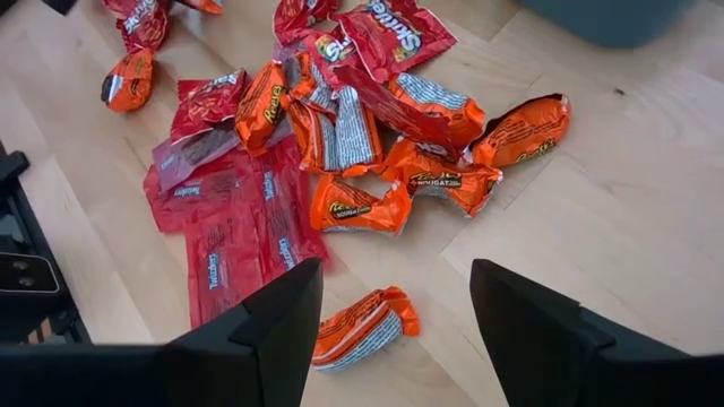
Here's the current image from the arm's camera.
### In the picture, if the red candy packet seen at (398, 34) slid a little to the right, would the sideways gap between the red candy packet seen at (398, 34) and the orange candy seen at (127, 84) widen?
yes

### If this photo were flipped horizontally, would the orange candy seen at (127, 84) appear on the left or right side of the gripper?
right

